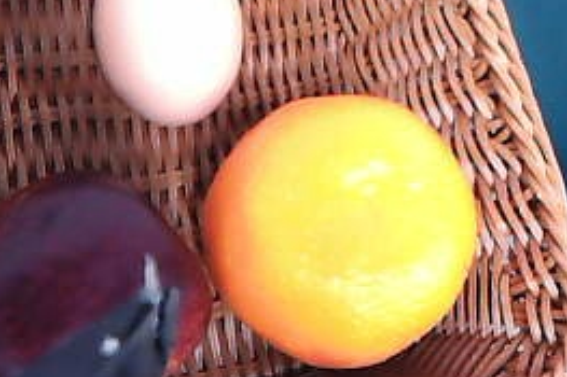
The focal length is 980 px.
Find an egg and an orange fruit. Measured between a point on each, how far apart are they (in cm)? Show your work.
Egg: pixel (167, 14), depth ≈ 28.5 cm
Orange fruit: pixel (339, 214), depth ≈ 25.8 cm
Difference across the image ≈ 7.6 cm
Depth difference = 28.5 − 25.8 = 2.7 cm
Distance = √(difference across the image² + depth difference²) = √(7.6² + 2.7²) = 8.1 cm
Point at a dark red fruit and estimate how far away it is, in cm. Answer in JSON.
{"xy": [50, 261], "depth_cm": 22.6}
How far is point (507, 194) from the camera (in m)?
0.301
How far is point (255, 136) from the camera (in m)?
0.273
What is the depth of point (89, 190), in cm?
24.0
